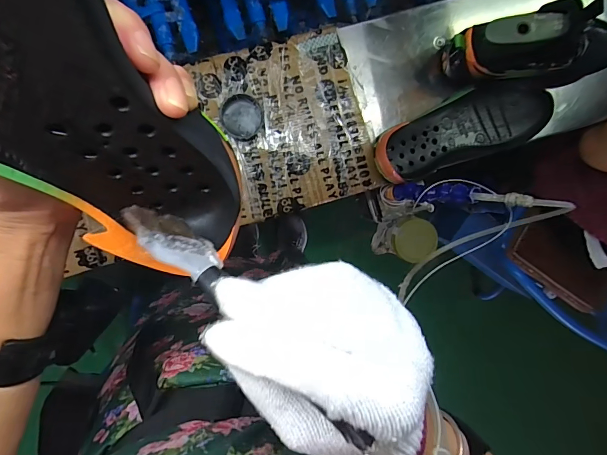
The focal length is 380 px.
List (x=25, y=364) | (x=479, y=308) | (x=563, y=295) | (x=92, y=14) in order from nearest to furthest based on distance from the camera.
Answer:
(x=92, y=14) < (x=25, y=364) < (x=563, y=295) < (x=479, y=308)

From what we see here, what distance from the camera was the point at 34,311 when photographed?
0.761 ft

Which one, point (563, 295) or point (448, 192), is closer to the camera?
point (448, 192)

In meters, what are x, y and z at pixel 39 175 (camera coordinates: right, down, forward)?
(-0.125, -0.025, 0.178)

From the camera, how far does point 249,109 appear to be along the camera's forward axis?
1.772ft

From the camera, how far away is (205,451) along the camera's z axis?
0.214 m

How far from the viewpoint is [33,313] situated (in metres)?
0.232

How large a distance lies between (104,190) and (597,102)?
2.366 ft

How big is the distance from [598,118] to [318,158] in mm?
461

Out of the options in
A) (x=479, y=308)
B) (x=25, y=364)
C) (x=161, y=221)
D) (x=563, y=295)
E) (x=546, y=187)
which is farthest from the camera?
(x=479, y=308)

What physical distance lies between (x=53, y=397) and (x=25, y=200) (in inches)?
29.34

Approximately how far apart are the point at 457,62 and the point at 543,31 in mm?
109

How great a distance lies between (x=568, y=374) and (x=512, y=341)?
224 millimetres

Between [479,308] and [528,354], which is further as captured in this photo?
[479,308]

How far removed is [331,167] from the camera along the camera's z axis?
1.863 feet

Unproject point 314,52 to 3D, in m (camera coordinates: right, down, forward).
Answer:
(0.015, -0.253, 0.546)

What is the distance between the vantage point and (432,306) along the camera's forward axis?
5.564 feet

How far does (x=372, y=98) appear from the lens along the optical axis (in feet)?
1.857

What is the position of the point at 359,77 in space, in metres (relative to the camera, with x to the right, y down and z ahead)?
(0.083, -0.223, 0.563)

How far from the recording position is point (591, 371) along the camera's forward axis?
105.1 cm

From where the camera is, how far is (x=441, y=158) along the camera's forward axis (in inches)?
22.10

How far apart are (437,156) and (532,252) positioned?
548 millimetres

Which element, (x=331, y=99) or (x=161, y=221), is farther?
(x=331, y=99)
